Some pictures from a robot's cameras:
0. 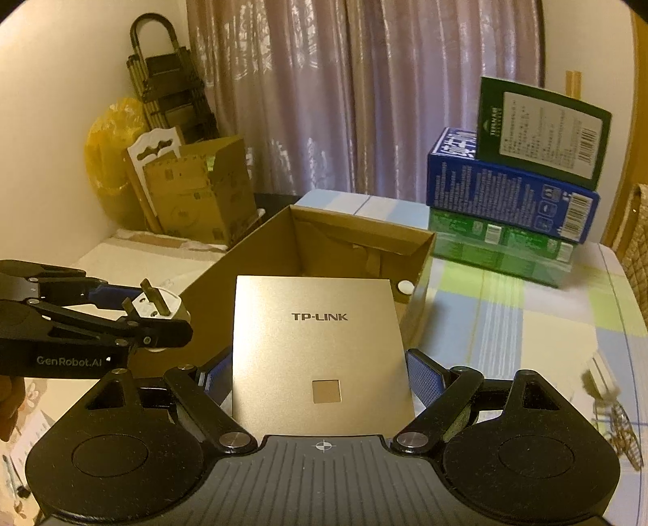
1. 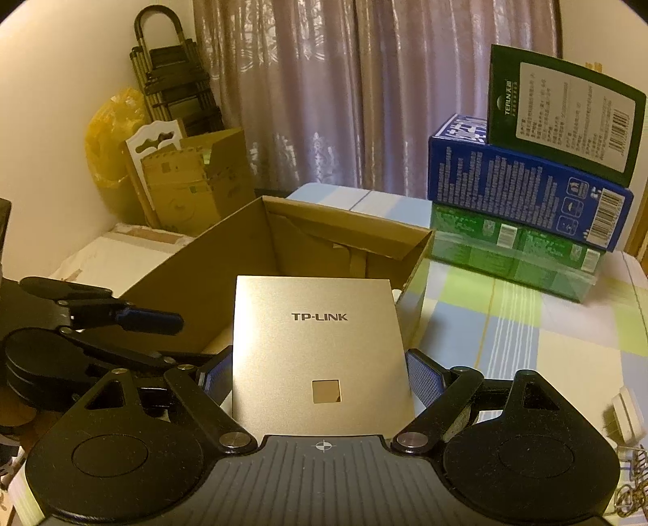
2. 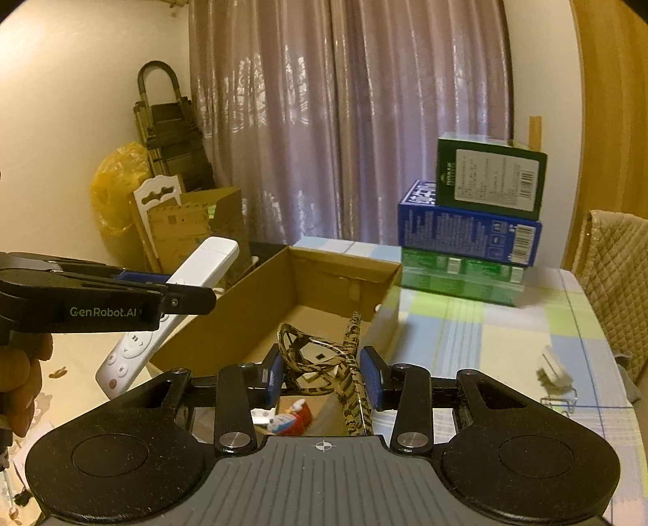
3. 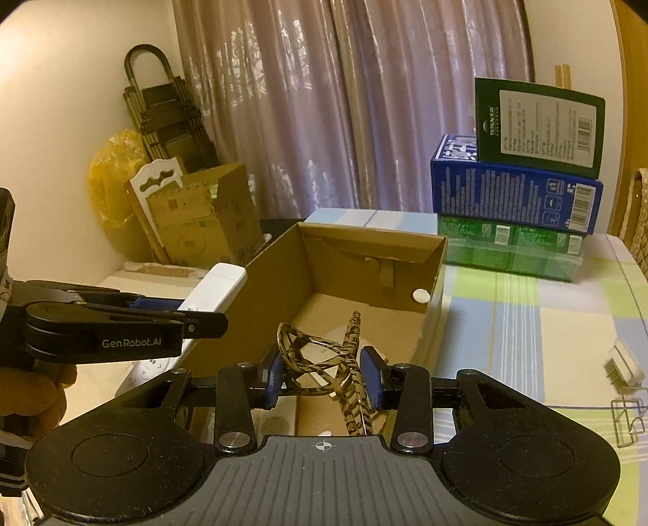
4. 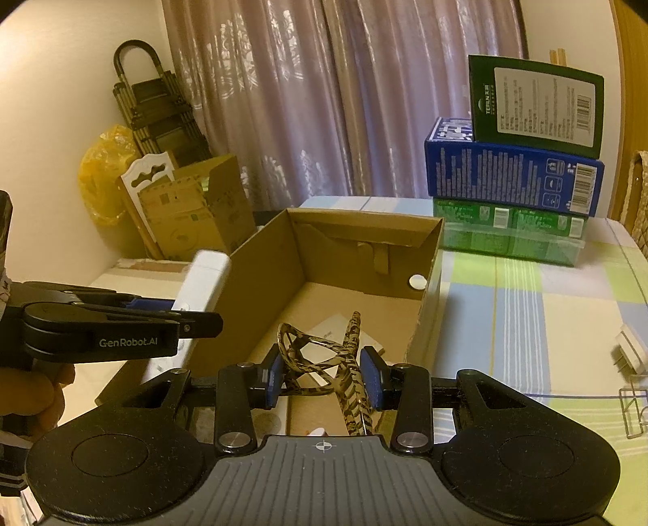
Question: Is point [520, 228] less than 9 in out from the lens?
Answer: nope

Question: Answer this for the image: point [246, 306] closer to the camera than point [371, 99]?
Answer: yep

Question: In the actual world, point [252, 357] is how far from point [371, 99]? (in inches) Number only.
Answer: 51.1

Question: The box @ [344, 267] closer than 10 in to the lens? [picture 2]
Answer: nope

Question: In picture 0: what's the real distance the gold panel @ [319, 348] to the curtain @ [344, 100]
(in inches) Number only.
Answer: 58.9

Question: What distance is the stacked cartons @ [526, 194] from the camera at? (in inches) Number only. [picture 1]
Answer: 11.7

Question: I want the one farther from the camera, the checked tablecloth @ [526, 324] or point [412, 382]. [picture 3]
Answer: checked tablecloth @ [526, 324]

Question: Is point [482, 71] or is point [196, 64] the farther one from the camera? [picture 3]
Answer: point [196, 64]

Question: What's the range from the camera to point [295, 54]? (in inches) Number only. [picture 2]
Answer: 51.9

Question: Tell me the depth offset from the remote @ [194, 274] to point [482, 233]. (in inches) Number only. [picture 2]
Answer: 11.5

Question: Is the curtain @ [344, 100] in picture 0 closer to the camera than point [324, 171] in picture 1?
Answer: yep

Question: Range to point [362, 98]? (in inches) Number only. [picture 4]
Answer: 47.6

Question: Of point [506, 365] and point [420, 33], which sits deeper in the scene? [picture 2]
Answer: point [420, 33]

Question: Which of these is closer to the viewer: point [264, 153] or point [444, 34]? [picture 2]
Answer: point [444, 34]

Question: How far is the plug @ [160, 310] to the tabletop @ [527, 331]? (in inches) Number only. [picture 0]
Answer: 17.7

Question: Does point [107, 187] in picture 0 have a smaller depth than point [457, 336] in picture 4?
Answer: nope

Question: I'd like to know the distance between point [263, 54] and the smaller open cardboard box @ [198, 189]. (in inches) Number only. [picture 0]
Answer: 35.1

